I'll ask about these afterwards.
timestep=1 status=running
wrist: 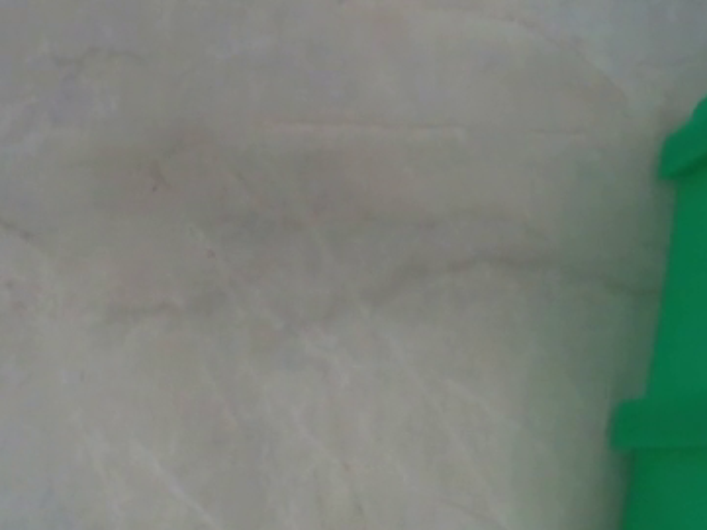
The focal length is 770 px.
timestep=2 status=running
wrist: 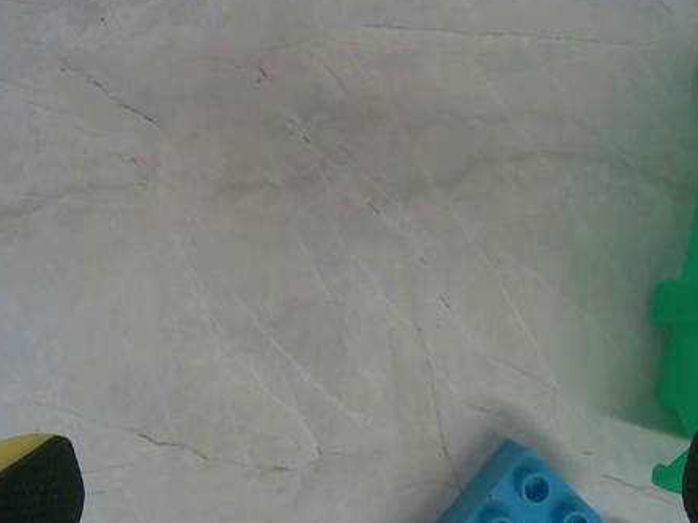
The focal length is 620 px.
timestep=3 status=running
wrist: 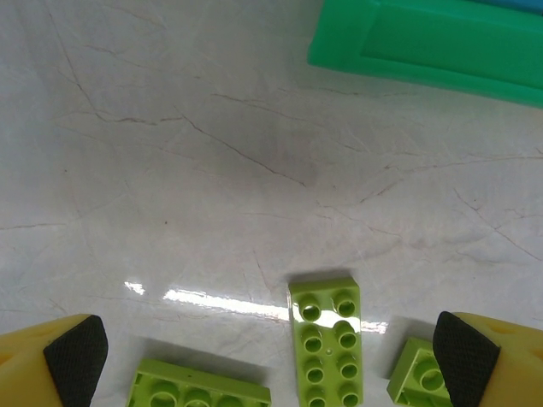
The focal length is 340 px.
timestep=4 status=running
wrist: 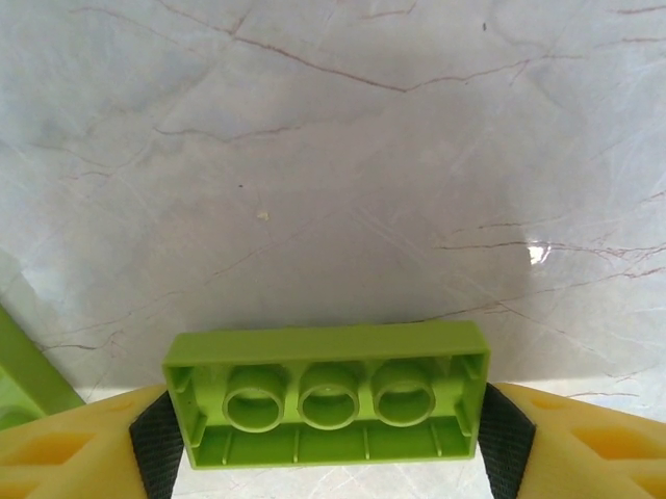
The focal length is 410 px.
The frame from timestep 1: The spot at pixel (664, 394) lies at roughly 222 mm from the camera.
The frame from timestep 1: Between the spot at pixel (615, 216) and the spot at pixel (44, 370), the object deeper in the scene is the spot at pixel (615, 216).
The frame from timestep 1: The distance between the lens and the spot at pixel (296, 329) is 225 mm.
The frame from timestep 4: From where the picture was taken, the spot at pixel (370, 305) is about 90 mm away.
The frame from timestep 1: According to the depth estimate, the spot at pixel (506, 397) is 230 mm from the camera.
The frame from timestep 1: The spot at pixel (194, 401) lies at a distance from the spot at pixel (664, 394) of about 136 mm.
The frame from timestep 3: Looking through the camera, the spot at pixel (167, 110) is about 140 mm away.
